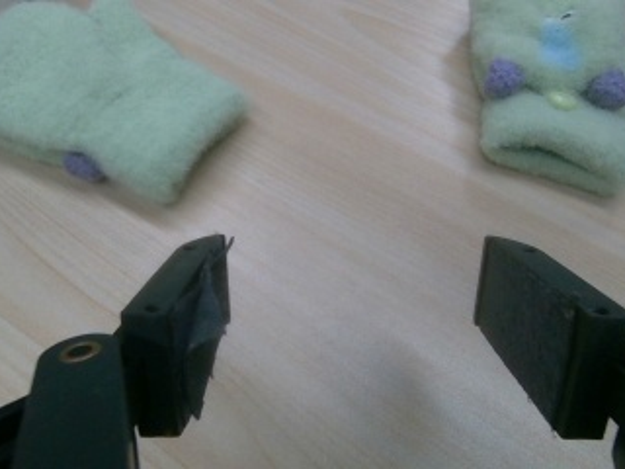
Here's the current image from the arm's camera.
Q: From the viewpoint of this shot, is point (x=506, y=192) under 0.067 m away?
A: No
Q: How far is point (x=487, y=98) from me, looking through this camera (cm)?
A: 17.8 cm from the camera.
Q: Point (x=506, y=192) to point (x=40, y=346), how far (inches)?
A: Somewhere around 6.7 in.
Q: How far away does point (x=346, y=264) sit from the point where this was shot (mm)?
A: About 147 mm.
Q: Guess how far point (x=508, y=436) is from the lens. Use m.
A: 0.120 m, roughly.
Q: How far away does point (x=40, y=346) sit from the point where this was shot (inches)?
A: 5.2 in from the camera.
